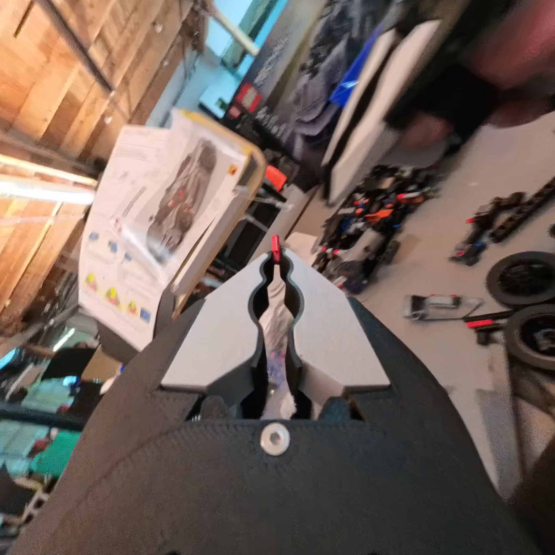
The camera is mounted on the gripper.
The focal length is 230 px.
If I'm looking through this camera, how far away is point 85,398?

~231.3cm

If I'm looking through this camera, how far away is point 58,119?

~392.3cm

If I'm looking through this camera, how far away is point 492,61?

~10.7cm

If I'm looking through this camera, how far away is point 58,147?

~426.6cm

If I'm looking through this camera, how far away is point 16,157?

~283.5cm

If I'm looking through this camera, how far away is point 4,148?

~264.5cm

